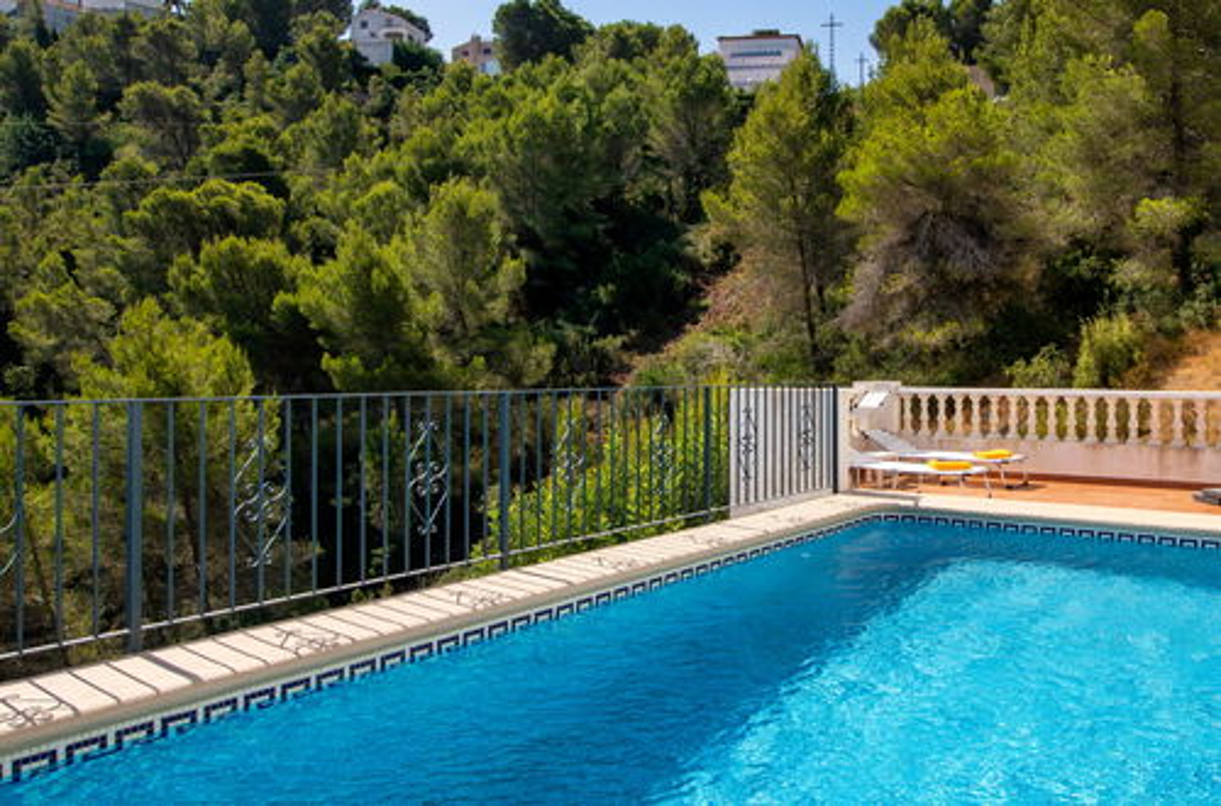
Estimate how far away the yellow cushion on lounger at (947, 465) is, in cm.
822.7
